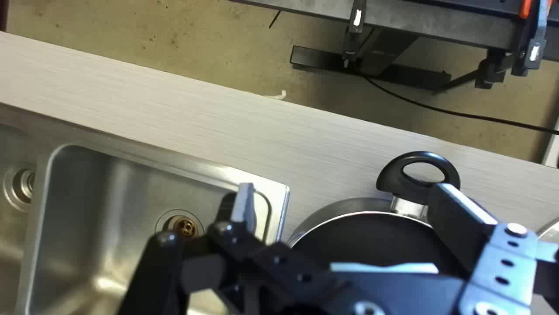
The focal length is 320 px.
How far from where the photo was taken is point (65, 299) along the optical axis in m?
0.475

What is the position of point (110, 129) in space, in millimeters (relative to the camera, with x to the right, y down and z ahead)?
(-271, -46, 511)

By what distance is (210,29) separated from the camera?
54.32 inches

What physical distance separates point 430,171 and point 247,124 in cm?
26.5

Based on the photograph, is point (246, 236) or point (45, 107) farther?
point (45, 107)

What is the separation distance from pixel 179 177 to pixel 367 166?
28.3 centimetres

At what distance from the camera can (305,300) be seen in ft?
0.257

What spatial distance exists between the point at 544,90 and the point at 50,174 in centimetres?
159.8

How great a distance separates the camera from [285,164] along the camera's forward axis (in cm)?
47.2

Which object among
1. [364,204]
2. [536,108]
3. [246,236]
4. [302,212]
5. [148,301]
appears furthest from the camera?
[536,108]

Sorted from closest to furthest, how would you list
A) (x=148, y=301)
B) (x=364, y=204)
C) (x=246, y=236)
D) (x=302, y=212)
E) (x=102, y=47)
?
(x=148, y=301) < (x=246, y=236) < (x=364, y=204) < (x=302, y=212) < (x=102, y=47)

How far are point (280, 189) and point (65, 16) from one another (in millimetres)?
1596

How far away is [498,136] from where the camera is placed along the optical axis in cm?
125.8

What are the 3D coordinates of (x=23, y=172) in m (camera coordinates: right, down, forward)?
(-0.413, 0.021, 0.516)

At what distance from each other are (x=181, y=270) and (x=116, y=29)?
5.385 ft

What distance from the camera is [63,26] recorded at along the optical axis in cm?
148.4

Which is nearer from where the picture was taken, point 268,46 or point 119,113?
point 119,113

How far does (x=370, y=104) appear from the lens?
131.8cm

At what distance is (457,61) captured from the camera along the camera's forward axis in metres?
1.298

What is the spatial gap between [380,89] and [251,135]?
981 mm

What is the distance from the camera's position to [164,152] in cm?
43.8

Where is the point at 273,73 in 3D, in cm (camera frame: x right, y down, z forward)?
(-3.2, -36.3, 136.1)

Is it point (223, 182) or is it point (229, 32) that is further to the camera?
point (229, 32)
